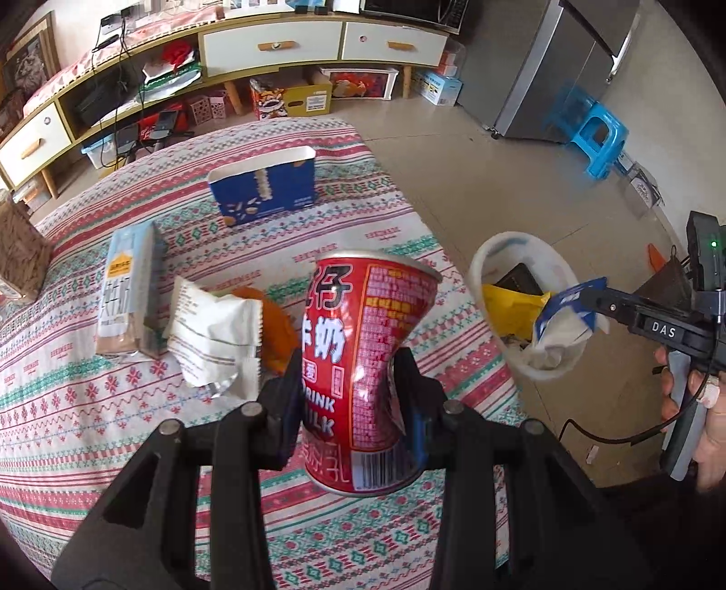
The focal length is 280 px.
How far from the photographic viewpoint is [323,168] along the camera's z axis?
295mm

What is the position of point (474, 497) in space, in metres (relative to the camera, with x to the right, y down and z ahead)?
(0.027, 0.046, 0.043)

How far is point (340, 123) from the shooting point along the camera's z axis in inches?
14.05

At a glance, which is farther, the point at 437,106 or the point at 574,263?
the point at 437,106

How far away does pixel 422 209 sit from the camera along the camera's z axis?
734 millimetres

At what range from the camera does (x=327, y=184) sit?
0.925 feet

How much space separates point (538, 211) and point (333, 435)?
109.0 centimetres

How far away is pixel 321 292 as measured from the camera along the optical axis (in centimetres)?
9.2

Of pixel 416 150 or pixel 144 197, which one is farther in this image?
pixel 416 150

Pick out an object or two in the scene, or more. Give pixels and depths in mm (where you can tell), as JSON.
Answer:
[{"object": "bench", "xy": [90, 408]}, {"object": "milk carton", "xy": [129, 291], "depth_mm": 164}, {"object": "dented red can", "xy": [367, 363], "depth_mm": 83}]

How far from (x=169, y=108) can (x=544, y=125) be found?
168.6 cm

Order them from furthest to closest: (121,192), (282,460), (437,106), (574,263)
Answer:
1. (437,106)
2. (574,263)
3. (121,192)
4. (282,460)

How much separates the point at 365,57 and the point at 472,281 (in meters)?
1.020

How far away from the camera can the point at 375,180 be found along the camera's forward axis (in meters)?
0.306

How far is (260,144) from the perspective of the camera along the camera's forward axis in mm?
303

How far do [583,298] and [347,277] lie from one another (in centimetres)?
22.4

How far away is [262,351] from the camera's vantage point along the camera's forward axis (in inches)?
7.34

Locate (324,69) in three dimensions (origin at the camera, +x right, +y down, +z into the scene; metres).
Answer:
(-0.104, -0.838, 0.841)
